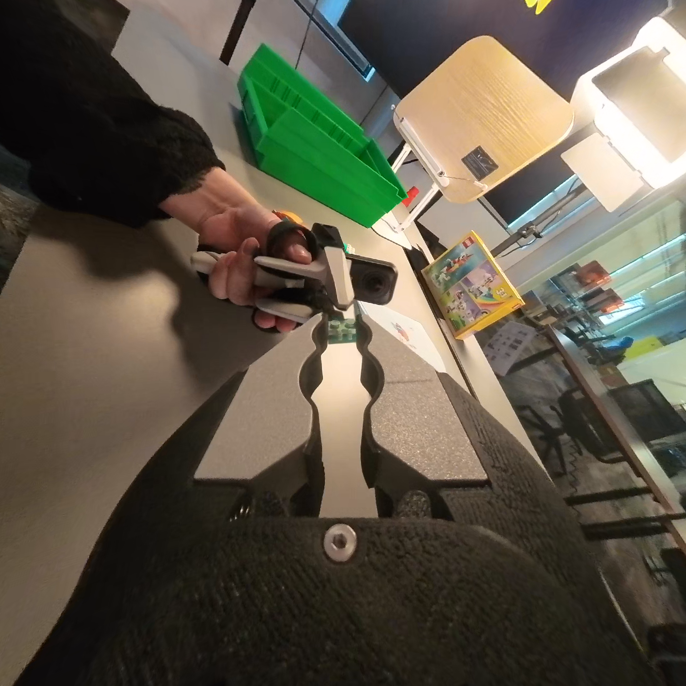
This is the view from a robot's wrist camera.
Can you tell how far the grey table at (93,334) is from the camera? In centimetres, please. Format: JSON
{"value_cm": 19.3}
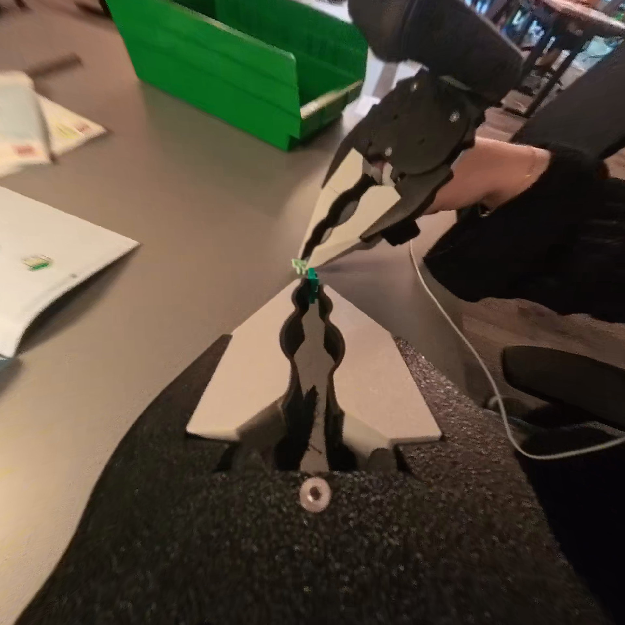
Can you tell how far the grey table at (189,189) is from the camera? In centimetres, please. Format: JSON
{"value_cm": 28.7}
